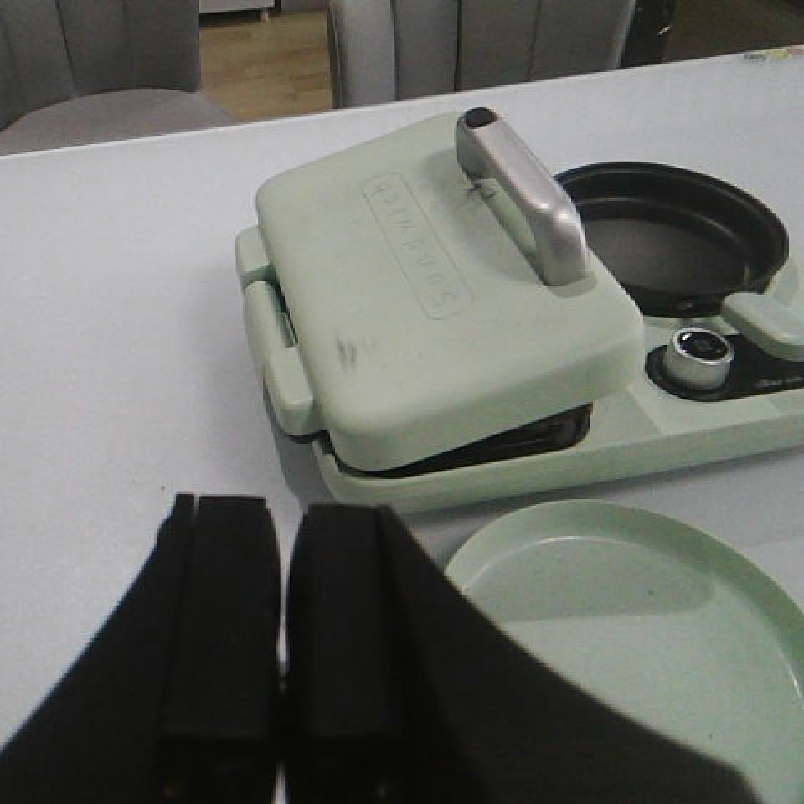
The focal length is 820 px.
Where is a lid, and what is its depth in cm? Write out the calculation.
Position in the image: (453, 317)
Opposite edges: (255, 347), (581, 236)
Size in the image = √((581 - 255)² + (347 - 236)²) = 344 px
Actual size ≈ 18.7 cm
Distance = focal length × actual size / size in the image = 820 × 18.7 / 344 = 44.6 cm
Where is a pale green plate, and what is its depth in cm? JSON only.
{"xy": [623, 598], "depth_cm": 42.1}
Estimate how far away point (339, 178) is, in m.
0.54
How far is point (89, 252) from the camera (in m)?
0.69
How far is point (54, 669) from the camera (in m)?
0.41
